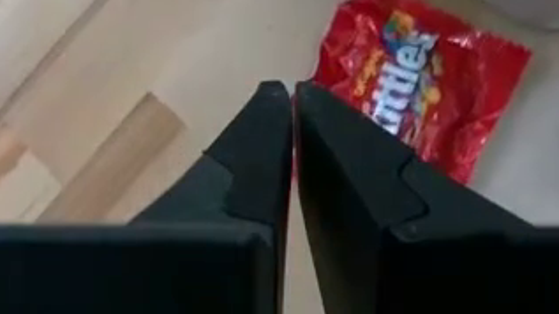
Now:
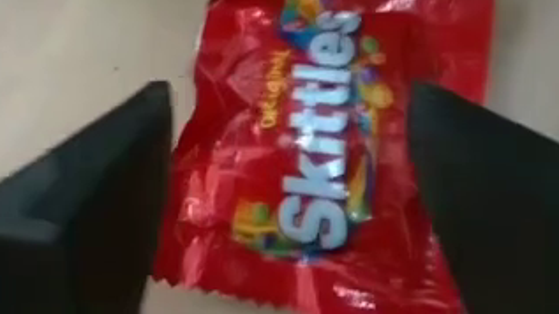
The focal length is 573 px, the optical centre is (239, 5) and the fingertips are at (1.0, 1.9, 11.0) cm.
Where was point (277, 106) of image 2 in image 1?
[367, 84]
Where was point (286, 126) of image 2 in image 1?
[369, 97]
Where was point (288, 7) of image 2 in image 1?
[390, 22]
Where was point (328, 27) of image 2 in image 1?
[413, 42]
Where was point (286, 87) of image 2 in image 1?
[375, 74]
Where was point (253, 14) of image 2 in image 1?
[366, 21]
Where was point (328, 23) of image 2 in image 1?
[414, 40]
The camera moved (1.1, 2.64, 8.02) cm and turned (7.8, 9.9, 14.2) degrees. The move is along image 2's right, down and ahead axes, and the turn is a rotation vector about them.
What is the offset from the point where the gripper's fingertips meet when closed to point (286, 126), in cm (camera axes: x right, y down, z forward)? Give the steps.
Match in image 1: (369, 97)
Lens distortion: small
Without the rotation = (369, 97) rotated by (-7.8, -9.9, -14.2) degrees = (299, 152)
Disparity in y = 152 - 126 = 26 px
Pixels from centre = 152 - 5 = 147 px
Depth = (focal length * move down - pixels from centre * move ahead) / disparity = (573 * 2.64 - 147 * 8.02) / 26 = (1512.72 - 1178.94) / 26 = 333.78 / 26 = 12.8 cm
Right of the camera = (x - centre x) * depth / focal length = (286 - 239) * 12.8 / 573 = 1.0 cm
Down from the camera = (y - centre y) * depth / focal length = (126 - 5) * 12.8 / 573 = 2.7 cm
Offset = (right, down, depth) - fingertips = (1.0, 2.7, 12.8) - (1.0, 1.9, 11.0) = (0.0, 0.8, 1.8) cm
Is that point where the fingertips would close? maybe
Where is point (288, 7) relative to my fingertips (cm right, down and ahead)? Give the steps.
Match in image 1: (390, 22)
Lens distortion: small
Without the rotation = (390, 22) rotated by (-7.8, -9.9, -14.2) degrees = (299, 74)
Disparity in y = 74 - 7 = 67 px
Pixels from centre = 74 - 5 = 69 px
Depth = (focal length * move down - pixels from centre * move ahead) / disparity = (573 * 2.64 - 69 * 8.02) / 67 = (1512.72 - 553.38) / 67 = 959.34 / 67 = 14.3 cm
Right of the camera = (x - centre x) * depth / focal length = (288 - 239) * 14.3 / 573 = 1.2 cm
Down from the camera = (y - centre y) * depth / focal length = (7 - 5) * 14.3 / 573 = 0.0 cm
Offset = (right, down, depth) - fingertips = (1.2, 0.0, 14.3) - (1.0, 1.9, 11.0) = (0.2, -1.9, 3.3) cm
Is that point where the fingertips would close? no
